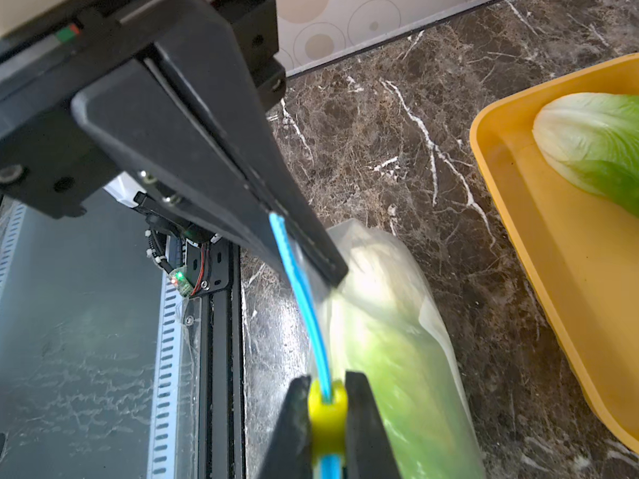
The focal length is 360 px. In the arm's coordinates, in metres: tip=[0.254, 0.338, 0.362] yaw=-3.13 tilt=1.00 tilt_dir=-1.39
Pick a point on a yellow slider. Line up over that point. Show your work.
Yellow slider: pixel (327, 419)
Where the gripper would land: (329, 394)
Offset right in the image ≈ 0.004 m
Offset up in the image ≈ -0.005 m
Image right, in the arm's axes = (cos(yaw), sin(yaw)) = (cos(-3.13), sin(-3.13)) = (-1.000, -0.012)
Image up, in the arm's axes = (-sin(yaw), cos(yaw)) = (0.012, -1.000)
Move = offset right · image right + offset up · image up = 0.004 · (-1.000, -0.012) + (-0.005) · (0.012, -1.000) = (-0.004, 0.005) m
Goal = tip + move = (0.254, 0.338) + (-0.004, 0.005) = (0.250, 0.343) m
Length of the move = √((-0.004)² + 0.005²) = 0.006 m
Lined up already (within 0.02 m)? 0.006 < 0.02, so yes
